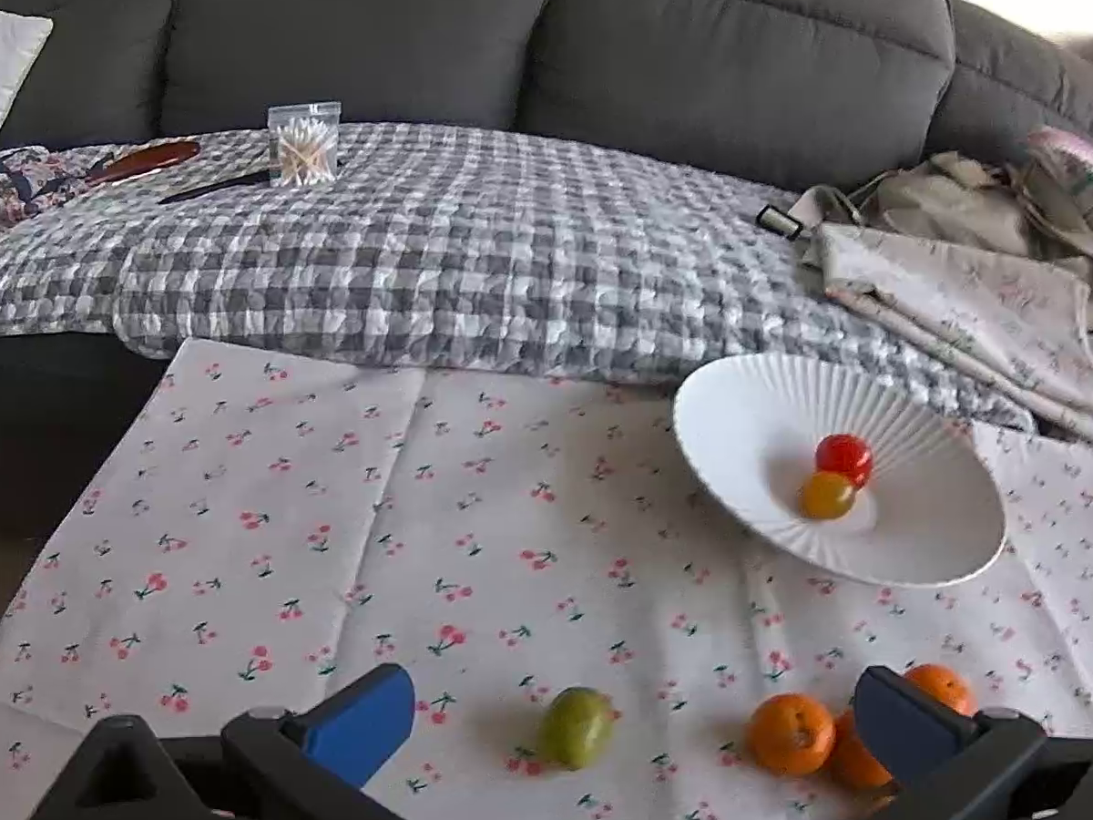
If the image were mistakenly rotated 180 degrees, which side of centre would the plate at (x=928, y=521) land on, left or right? -> left
Which side of the cherry-print cloth at (x=291, y=526) do I nudge, right or left, so it ends up farther from the middle of the image? -> right
Would swinging the camera right bring the cherry-print cloth at (x=291, y=526) closer to the middle of the image? -> no
